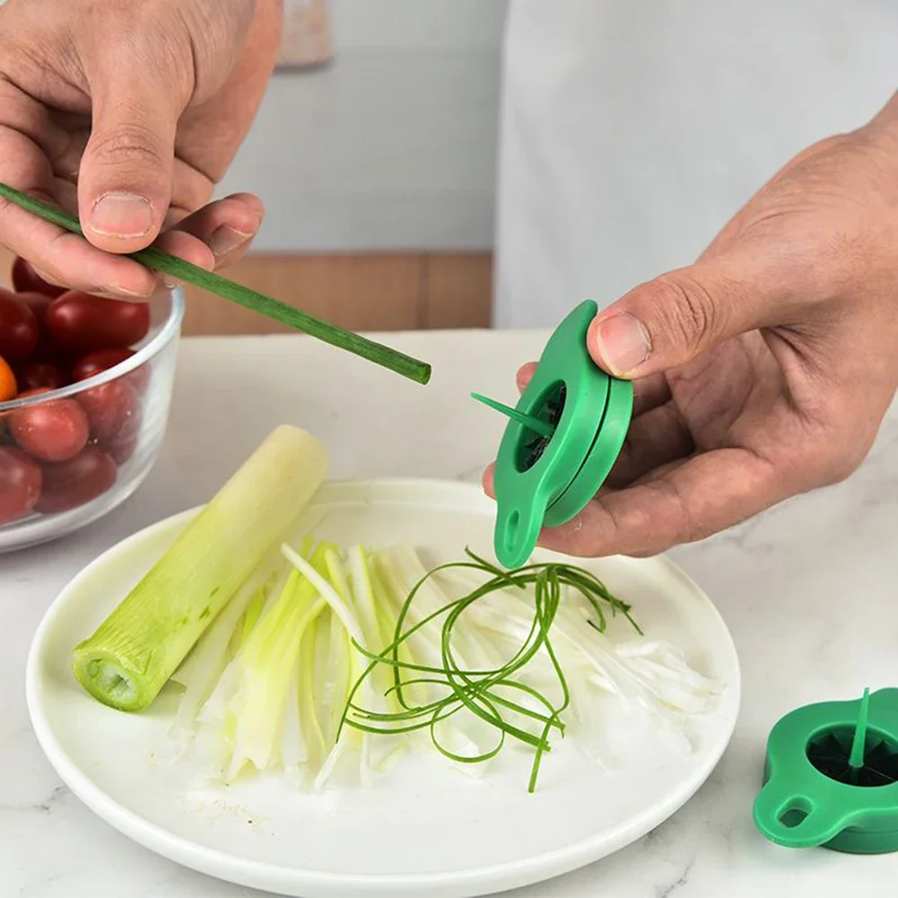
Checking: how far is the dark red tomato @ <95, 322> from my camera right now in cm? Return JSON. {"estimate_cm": 59.4}
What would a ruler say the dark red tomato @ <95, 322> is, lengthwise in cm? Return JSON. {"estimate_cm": 3.2}
